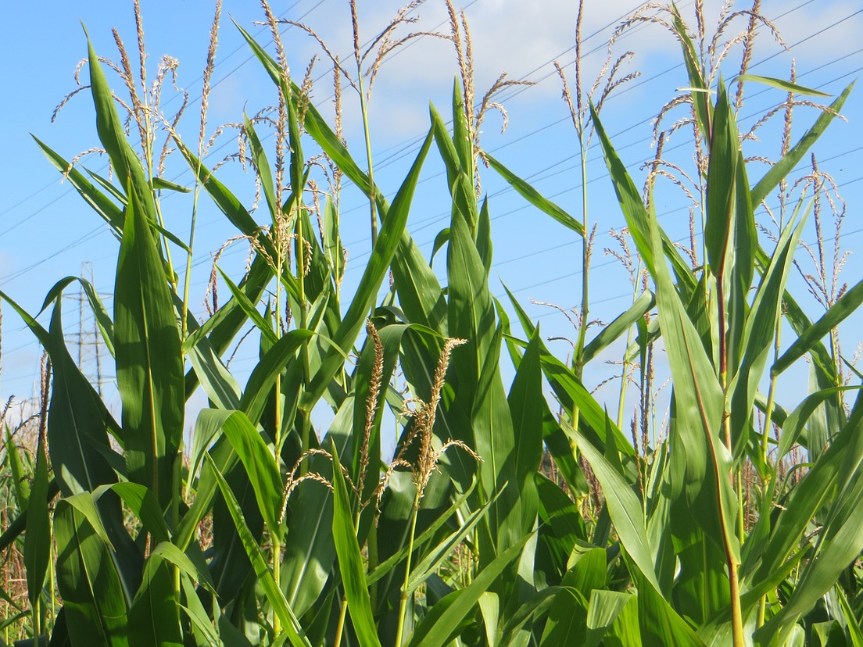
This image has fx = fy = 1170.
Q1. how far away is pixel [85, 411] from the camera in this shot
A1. Approx. 6.5ft

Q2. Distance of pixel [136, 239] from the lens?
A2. Approx. 5.9ft

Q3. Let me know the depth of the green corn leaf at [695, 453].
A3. Approx. 5.4ft

